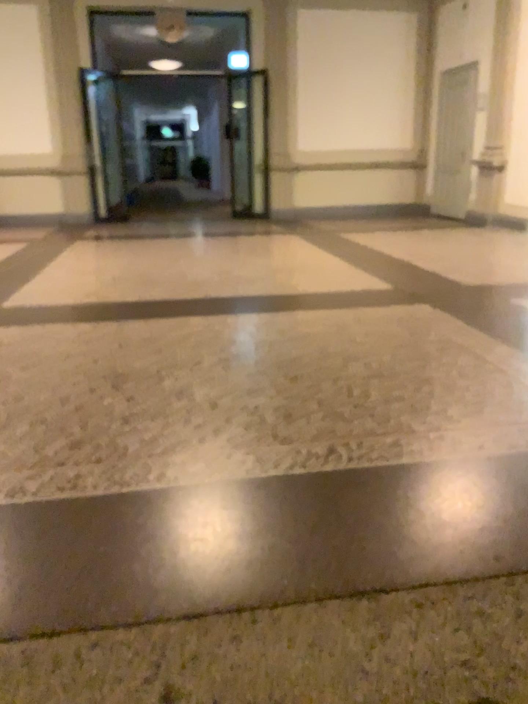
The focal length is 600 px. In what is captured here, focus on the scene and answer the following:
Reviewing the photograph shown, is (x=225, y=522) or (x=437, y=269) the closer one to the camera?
(x=225, y=522)

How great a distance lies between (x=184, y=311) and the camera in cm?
370

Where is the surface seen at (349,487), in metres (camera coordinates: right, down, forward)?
(0.25, 0.41, 1.72)

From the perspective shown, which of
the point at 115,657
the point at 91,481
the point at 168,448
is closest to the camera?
the point at 115,657

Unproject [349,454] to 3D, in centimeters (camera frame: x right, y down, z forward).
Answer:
(28, 35, 192)

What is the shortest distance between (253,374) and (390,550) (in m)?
1.29

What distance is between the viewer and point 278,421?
7.09 feet

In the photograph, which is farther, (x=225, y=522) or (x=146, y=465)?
(x=146, y=465)

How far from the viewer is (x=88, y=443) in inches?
80.0

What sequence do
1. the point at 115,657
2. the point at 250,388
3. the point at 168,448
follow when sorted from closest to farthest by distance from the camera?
the point at 115,657 → the point at 168,448 → the point at 250,388

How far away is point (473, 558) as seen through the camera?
4.60 ft

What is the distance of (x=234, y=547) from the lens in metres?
1.45

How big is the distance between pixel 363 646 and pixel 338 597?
0.47 feet

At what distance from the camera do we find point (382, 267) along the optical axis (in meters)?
4.90

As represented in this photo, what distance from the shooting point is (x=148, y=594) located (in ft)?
4.27

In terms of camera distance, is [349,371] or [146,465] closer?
[146,465]

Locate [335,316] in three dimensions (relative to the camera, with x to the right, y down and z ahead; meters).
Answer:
(0.43, -0.17, 3.52)

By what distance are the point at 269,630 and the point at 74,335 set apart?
239 cm

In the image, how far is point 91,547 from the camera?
4.82ft

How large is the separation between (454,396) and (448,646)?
1304mm

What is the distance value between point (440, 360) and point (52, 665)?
6.85ft

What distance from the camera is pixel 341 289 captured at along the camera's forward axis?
166 inches

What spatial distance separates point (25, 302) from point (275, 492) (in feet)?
9.66
